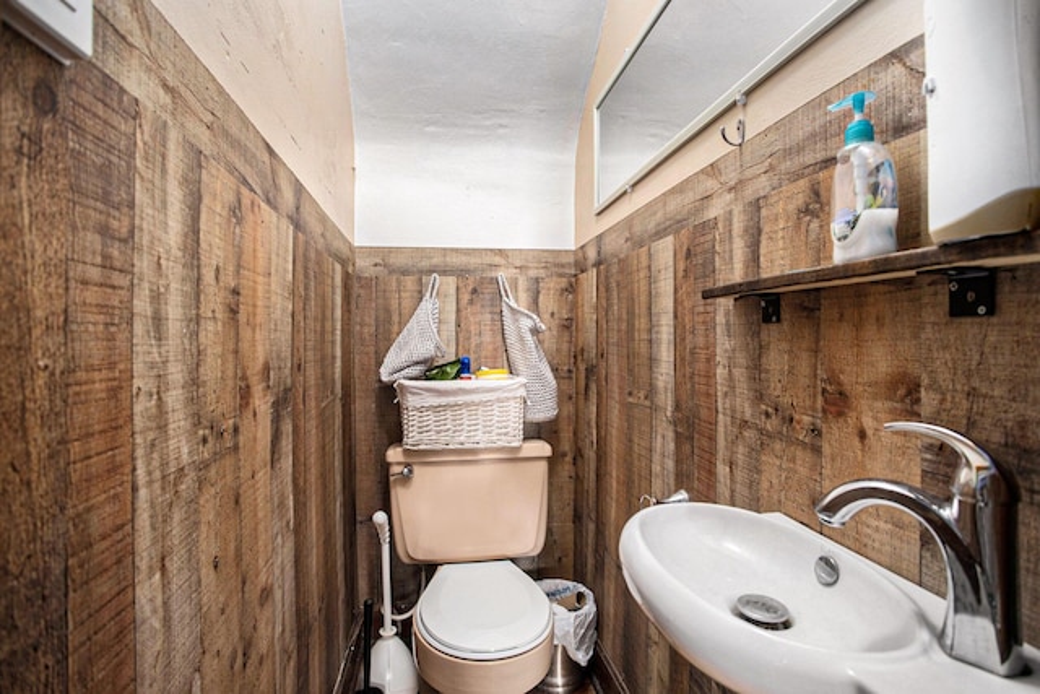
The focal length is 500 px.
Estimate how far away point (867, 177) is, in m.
0.626
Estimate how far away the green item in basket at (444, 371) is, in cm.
177.1
